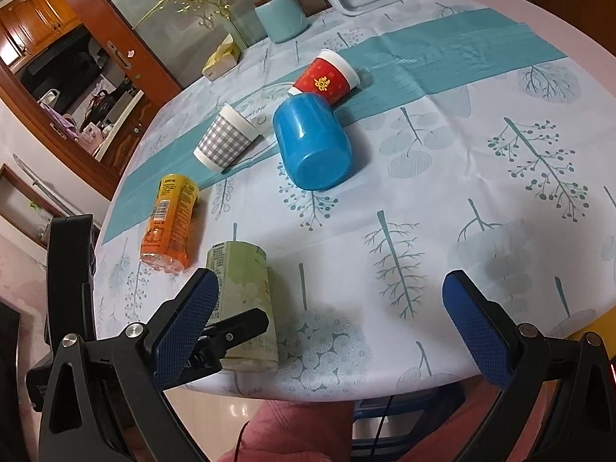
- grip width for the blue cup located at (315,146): 7 centimetres
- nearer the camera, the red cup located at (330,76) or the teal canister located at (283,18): the red cup
